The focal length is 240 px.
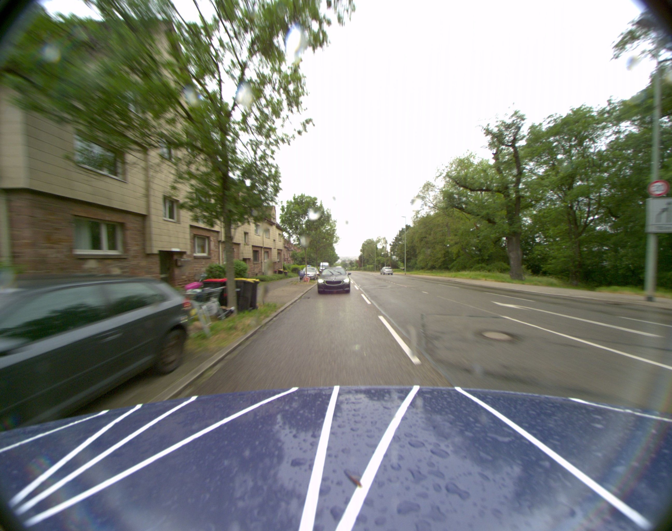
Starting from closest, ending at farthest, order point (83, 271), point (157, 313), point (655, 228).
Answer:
point (157, 313), point (83, 271), point (655, 228)

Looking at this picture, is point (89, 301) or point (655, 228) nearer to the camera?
point (89, 301)

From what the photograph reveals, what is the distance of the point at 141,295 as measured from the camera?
3.19 m

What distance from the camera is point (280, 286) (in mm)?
17648

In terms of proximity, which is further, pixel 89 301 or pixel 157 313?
pixel 157 313

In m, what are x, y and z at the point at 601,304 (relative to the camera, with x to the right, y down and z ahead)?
(10.29, 1.42, 9.20)

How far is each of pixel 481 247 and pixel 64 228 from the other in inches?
1815

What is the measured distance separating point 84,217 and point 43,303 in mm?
7731

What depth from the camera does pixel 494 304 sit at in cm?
885

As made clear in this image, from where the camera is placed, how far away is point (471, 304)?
885 cm

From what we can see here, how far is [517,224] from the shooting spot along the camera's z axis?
21.4 m

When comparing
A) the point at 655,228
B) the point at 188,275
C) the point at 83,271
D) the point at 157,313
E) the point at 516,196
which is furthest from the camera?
the point at 516,196

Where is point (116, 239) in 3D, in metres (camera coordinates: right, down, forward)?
(-8.25, -1.06, 8.79)

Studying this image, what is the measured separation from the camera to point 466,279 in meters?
22.4

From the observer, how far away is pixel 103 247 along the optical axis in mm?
9746

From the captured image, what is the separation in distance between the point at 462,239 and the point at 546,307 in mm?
32553

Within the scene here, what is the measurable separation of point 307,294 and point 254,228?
25.9ft

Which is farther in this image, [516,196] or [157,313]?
[516,196]

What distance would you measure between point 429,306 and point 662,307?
778cm

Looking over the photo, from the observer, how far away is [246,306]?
23.5 ft

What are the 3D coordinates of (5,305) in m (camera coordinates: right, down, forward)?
(-2.74, 0.31, 1.95)

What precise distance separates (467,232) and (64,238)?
4250cm

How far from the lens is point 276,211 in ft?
24.6
